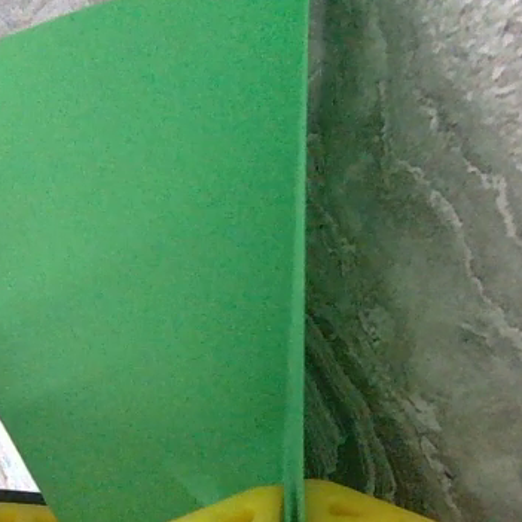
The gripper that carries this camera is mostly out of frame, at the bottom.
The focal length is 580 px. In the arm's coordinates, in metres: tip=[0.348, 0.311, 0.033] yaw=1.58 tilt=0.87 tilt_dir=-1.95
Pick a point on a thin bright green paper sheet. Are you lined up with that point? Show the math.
Thin bright green paper sheet: at (136, 274)
Where the gripper would land if it went straight down: (351, 481)
Gap right in the image ≈ -0.030 m
Gap up in the image ≈ 0.037 m
Image right, in the arm's axes = (cos(yaw), sin(yaw)) = (cos(1.58), sin(1.58)) = (-0.009, 1.000)
Image up, in the arm's axes = (-sin(yaw), cos(yaw)) = (-1.000, -0.009)
Move = gap right · image right + gap up · image up = -0.030 · (-0.009, 1.000) + 0.037 · (-1.000, -0.009) = (-0.037, -0.030) m
Goal = tip + move = (0.348, 0.311) + (-0.037, -0.030) = (0.311, 0.281) m
Distance to move = √((-0.037)² + (-0.030)²) = 0.048 m
Lined up (within 0.02 m)? 0.048 ≥ 0.02, so no
